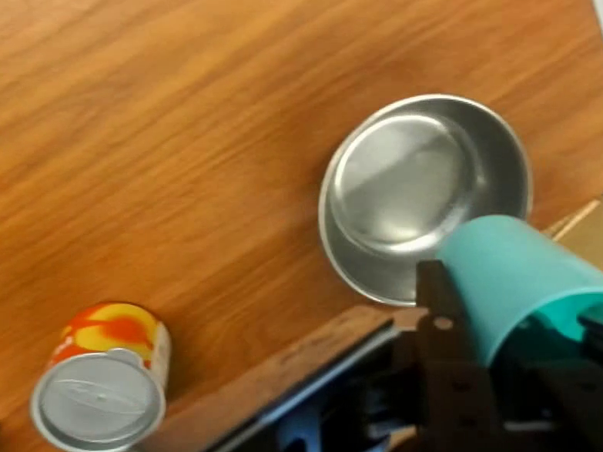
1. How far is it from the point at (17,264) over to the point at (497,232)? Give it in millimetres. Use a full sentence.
The straight-line distance between the point at (17,264) and the point at (497,232) is 280 mm.
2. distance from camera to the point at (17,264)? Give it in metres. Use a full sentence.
Along the camera's viewing axis, the point at (17,264) is 0.336 m out.
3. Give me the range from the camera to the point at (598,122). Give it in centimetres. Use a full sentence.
Along the camera's viewing axis, the point at (598,122) is 34.5 cm out.
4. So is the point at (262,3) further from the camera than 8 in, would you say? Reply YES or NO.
YES.
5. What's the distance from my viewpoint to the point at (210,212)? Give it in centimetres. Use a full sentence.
The depth of the point at (210,212) is 33.9 cm.
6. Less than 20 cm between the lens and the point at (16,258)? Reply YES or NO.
NO.
